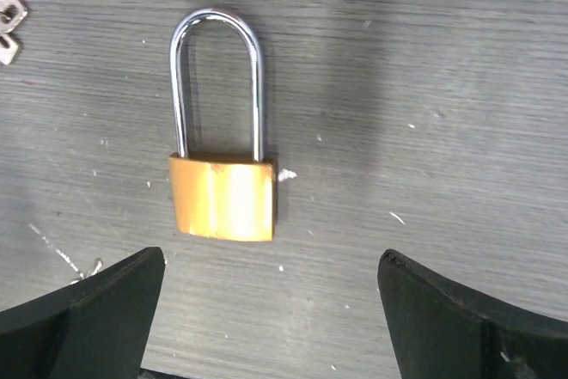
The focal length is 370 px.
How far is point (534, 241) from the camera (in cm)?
19.5
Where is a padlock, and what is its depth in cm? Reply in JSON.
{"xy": [222, 184], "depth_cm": 19.2}
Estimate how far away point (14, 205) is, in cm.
24.7
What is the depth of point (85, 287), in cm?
9.9
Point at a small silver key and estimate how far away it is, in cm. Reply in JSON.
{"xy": [2, 47], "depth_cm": 19.2}
